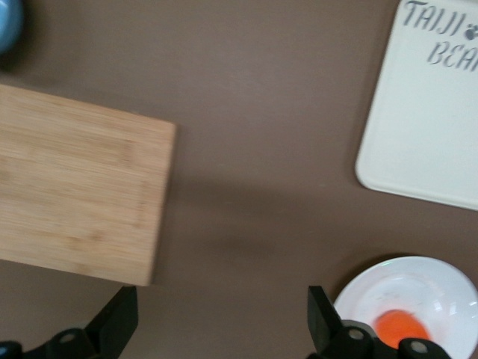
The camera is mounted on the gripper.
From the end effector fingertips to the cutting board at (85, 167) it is 30.8 centimetres.
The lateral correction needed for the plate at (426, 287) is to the right.
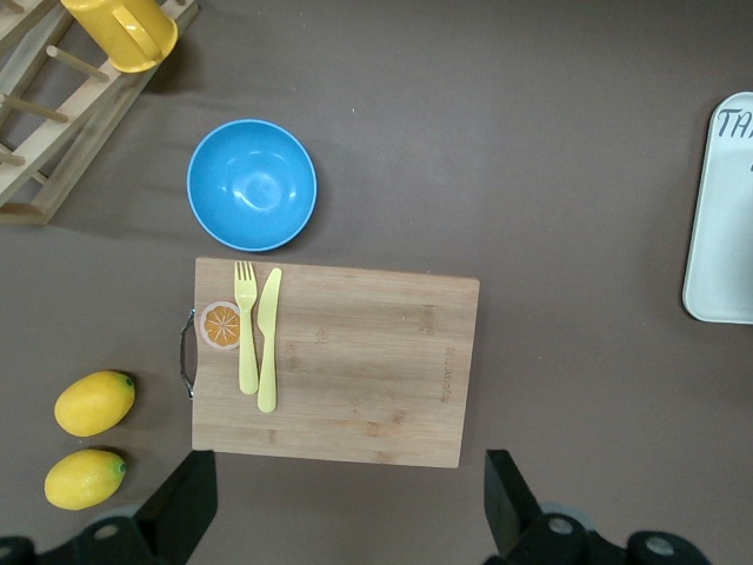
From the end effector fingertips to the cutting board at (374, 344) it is 37.6 centimetres.
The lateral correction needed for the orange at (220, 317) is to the left.
